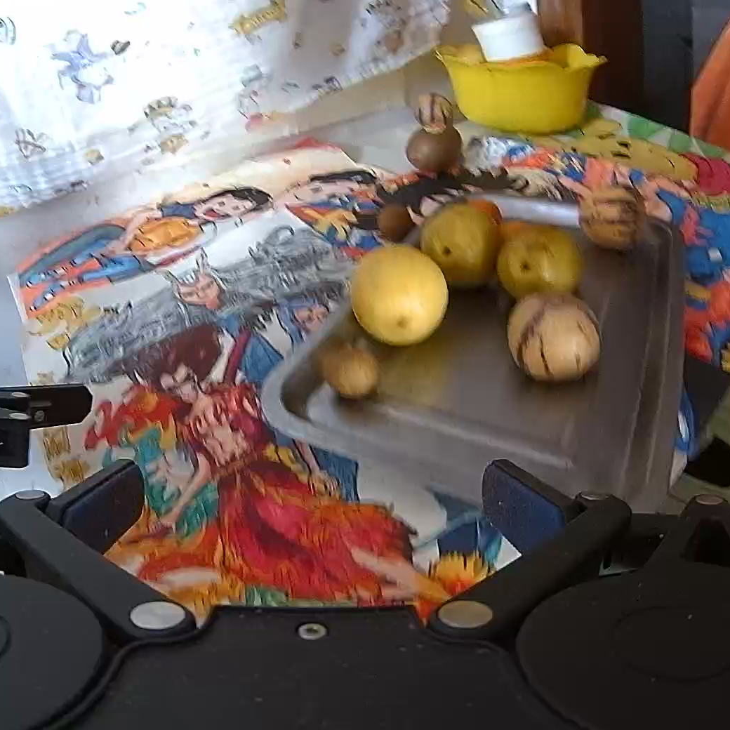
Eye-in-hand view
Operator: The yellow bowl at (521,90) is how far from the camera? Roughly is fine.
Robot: The depth is 52 cm.
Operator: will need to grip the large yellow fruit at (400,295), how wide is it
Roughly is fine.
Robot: Something like 6 cm.
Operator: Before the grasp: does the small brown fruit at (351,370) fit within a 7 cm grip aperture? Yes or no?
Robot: Yes
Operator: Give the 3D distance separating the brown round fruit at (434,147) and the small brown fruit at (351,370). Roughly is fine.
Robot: Roughly 32 cm in a straight line.
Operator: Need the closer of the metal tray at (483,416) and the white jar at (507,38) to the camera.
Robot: Should be the metal tray.
